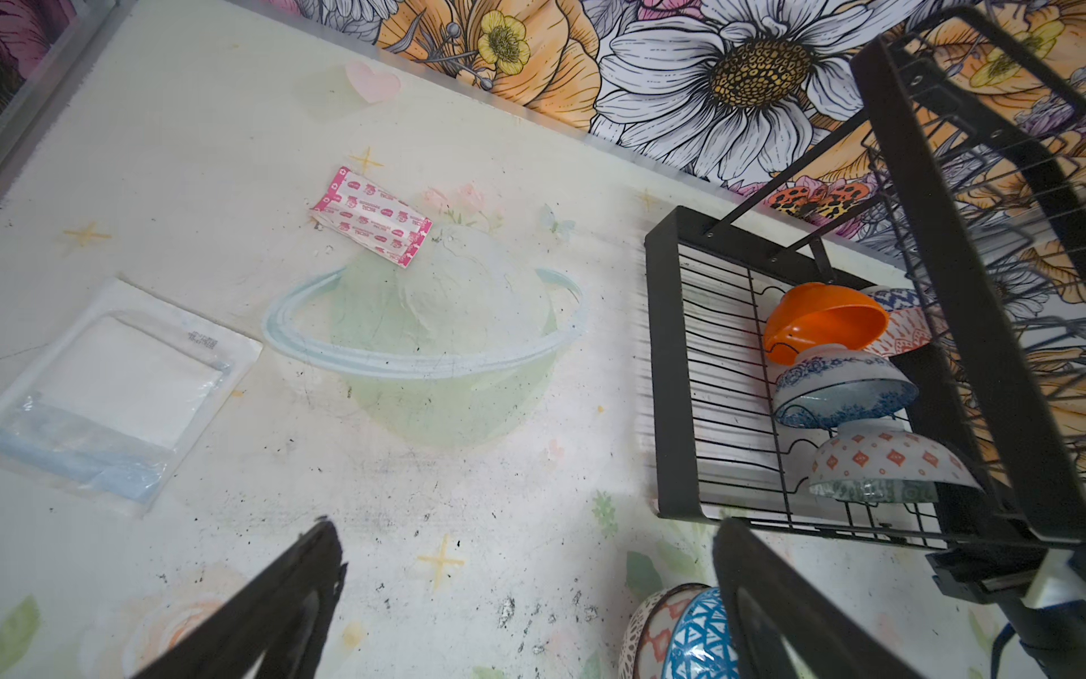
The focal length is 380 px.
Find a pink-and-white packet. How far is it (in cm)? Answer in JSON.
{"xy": [356, 208], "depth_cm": 33.6}
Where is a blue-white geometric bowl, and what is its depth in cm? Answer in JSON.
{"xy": [843, 385], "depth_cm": 35.5}
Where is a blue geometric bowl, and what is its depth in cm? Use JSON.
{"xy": [703, 656], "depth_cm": 22.7}
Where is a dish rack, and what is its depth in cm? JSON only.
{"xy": [936, 194], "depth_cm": 19.4}
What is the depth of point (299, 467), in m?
0.260
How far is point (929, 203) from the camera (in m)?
0.195
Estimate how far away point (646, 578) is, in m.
0.323
